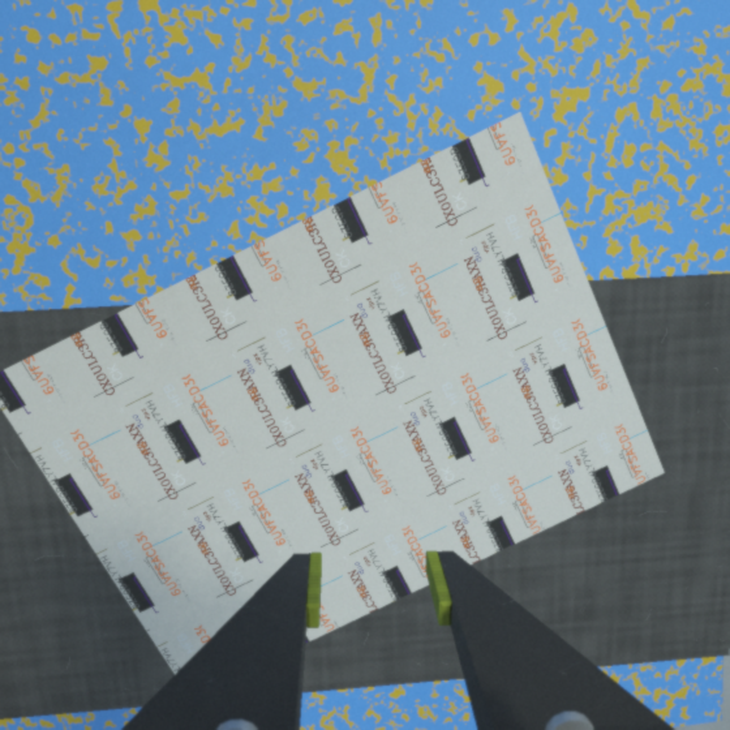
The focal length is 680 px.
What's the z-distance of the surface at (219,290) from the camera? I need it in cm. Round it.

Close to 34 centimeters.

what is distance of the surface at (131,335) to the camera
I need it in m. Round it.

Approximately 0.34 meters.

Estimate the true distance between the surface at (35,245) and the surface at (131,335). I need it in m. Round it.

About 0.06 meters apart.

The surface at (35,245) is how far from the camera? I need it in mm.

It's 327 millimeters away.

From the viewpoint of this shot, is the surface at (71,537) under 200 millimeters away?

No.

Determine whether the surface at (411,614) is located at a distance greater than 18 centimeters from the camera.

Yes.

